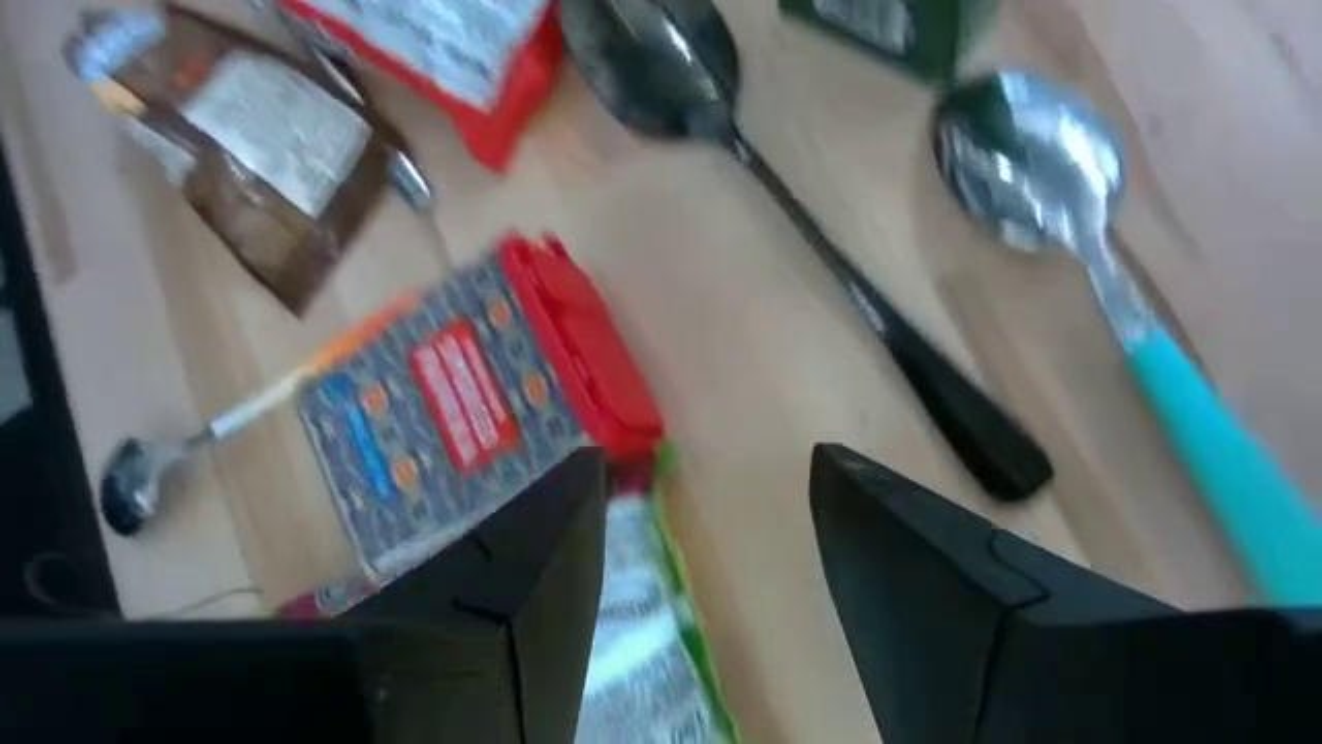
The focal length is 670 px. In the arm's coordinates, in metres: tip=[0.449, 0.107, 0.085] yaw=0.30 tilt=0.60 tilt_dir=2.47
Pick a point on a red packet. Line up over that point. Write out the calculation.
Red packet: at (445, 422)
Going straight down, the gripper lands at: (806, 471)
Gap right in the picture ~ -0.086 m
Gap up in the picture ~ 0.012 m
Picture right, in the arm's axes = (cos(yaw), sin(yaw)) = (cos(0.30), sin(0.30)) = (0.955, 0.296)
Picture up, in the arm's axes = (-sin(yaw), cos(yaw)) = (-0.296, 0.955)
Move = gap right * picture right + gap up * picture up = -0.086 * (0.955, 0.296) + 0.012 * (-0.296, 0.955) = (-0.086, -0.014) m
New position = tip + move = (0.449, 0.107) + (-0.086, -0.014) = (0.363, 0.093) m
Distance to move = sqrt((-0.086)**2 + (-0.014)**2) = 0.087 m
Lined up to begin with (within 0.02 m)? 0.087 >= 0.02, so no
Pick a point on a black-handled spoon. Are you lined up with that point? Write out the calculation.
Black-handled spoon: at (827, 249)
Going straight down, the gripper lands at: (806, 471)
Gap right in the picture ~ 0.007 m
Gap up in the picture ~ 0.064 m
Picture right, in the arm's axes = (cos(yaw), sin(yaw)) = (cos(0.30), sin(0.30)) = (0.955, 0.296)
Picture up, in the arm's axes = (-sin(yaw), cos(yaw)) = (-0.296, 0.955)
Move = gap right * picture right + gap up * picture up = 0.007 * (0.955, 0.296) + 0.064 * (-0.296, 0.955) = (-0.012, 0.063) m
New position = tip + move = (0.449, 0.107) + (-0.012, 0.063) = (0.437, 0.170) m
Distance to move = sqrt((-0.012)**2 + 0.063**2) = 0.064 m
Lined up (within 0.02 m)? 0.064 >= 0.02, so no
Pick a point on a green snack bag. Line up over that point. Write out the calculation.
Green snack bag: at (643, 641)
Going straight down, the gripper lands at: (806, 471)
Gap right in the picture ~ -0.036 m
Gap up in the picture ~ -0.041 m
Picture right, in the arm's axes = (cos(yaw), sin(yaw)) = (cos(0.30), sin(0.30)) = (0.955, 0.296)
Picture up, in the arm's axes = (-sin(yaw), cos(yaw)) = (-0.296, 0.955)
Move = gap right * picture right + gap up * picture up = -0.036 * (0.955, 0.296) + (-0.041) * (-0.296, 0.955) = (-0.022, -0.050) m
New position = tip + move = (0.449, 0.107) + (-0.022, -0.050) = (0.427, 0.057) m
Distance to move = sqrt((-0.022)**2 + (-0.050)**2) = 0.055 m
Lined up to begin with (within 0.02 m)? 0.055 >= 0.02, so no
